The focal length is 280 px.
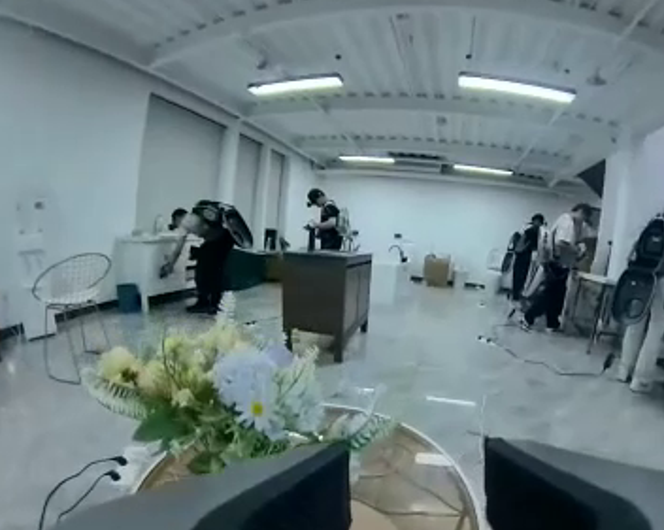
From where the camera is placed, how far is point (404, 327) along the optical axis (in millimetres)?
2748

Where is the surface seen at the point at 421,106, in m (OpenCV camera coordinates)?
(1.075, -2.138, 3.453)

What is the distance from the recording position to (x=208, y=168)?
4.295m

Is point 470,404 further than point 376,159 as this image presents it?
No

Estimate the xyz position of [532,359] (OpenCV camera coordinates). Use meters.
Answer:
(1.664, 0.781, 1.899)

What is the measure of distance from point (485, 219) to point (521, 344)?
9.732 feet

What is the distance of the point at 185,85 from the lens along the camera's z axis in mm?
3298

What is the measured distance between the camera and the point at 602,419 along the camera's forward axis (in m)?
0.994

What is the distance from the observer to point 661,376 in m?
1.305

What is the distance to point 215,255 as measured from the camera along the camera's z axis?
3.029 m

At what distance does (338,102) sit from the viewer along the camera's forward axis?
3.843 meters

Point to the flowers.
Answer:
(227, 391)

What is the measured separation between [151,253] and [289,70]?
2.566 m

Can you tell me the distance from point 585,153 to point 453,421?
15.290 feet

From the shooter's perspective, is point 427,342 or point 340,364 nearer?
point 340,364

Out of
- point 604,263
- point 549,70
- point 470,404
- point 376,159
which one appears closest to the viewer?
point 470,404

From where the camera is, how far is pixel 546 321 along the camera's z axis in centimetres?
285.2

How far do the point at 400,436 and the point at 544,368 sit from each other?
6.330ft
